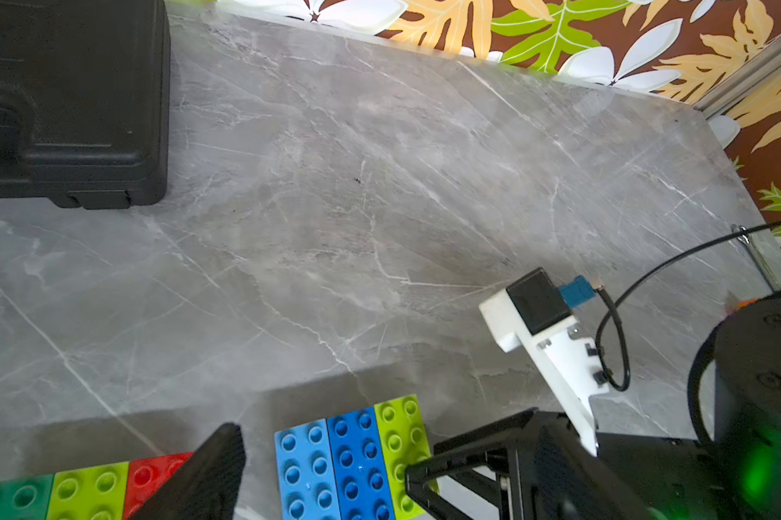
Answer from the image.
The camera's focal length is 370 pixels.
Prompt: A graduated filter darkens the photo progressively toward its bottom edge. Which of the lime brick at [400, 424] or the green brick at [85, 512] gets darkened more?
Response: the green brick

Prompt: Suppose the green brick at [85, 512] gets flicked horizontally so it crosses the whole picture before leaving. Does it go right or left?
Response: right

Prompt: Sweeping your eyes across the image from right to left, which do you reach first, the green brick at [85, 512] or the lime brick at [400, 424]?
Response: the lime brick

